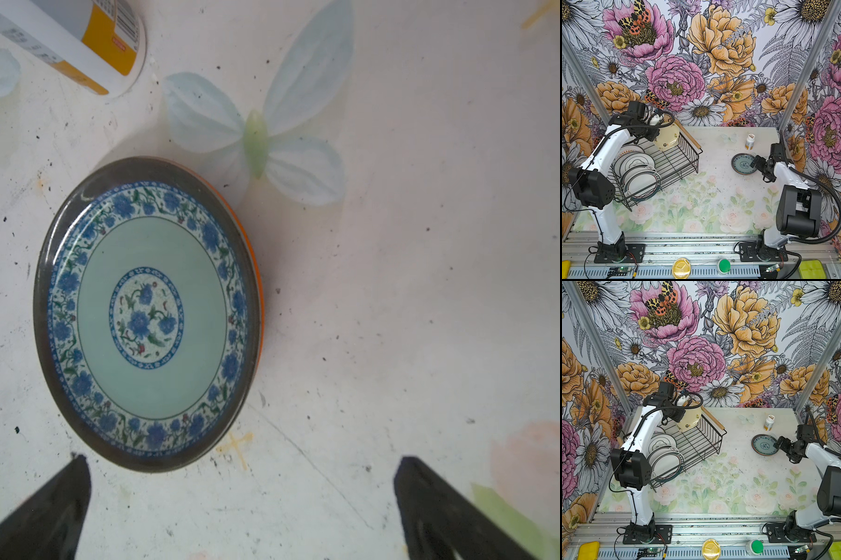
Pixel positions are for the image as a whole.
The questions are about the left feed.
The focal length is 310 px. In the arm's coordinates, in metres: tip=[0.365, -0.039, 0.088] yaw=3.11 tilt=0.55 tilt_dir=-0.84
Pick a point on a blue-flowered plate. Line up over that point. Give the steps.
Blue-flowered plate: pixel (148, 315)
Where the gripper would land: (296, 386)
Error right in the image: about -0.081 m
Error up in the image: about 0.033 m
Image right, in the arm's axes = (cos(yaw), sin(yaw)) = (cos(3.11), sin(3.11)) = (-1.000, 0.032)
Image up, in the arm's axes = (-sin(yaw), cos(yaw)) = (-0.032, -1.000)
Move = error right * image right + error up * image up = -0.081 * (-1.000, 0.032) + 0.033 * (-0.032, -1.000) = (0.080, -0.036) m
Target = tip + move = (0.365, -0.039) + (0.080, -0.036) = (0.445, -0.075) m
Length of the move = sqrt(0.080^2 + (-0.036)^2) = 0.088 m
Lined up to begin with (within 0.02 m)? 0.088 >= 0.02, so no
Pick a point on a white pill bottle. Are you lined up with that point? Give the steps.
White pill bottle: pixel (75, 38)
Where the gripper would land: (296, 386)
Error right in the image: about -0.099 m
Error up in the image: about 0.160 m
Image right, in the arm's axes = (cos(yaw), sin(yaw)) = (cos(3.11), sin(3.11)) = (-1.000, 0.032)
Image up, in the arm's axes = (-sin(yaw), cos(yaw)) = (-0.032, -1.000)
Move = error right * image right + error up * image up = -0.099 * (-1.000, 0.032) + 0.160 * (-0.032, -1.000) = (0.094, -0.163) m
Target = tip + move = (0.365, -0.039) + (0.094, -0.163) = (0.459, -0.202) m
Length of the move = sqrt(0.094^2 + (-0.163)^2) = 0.188 m
Lined up (within 0.02 m)? 0.188 >= 0.02, so no
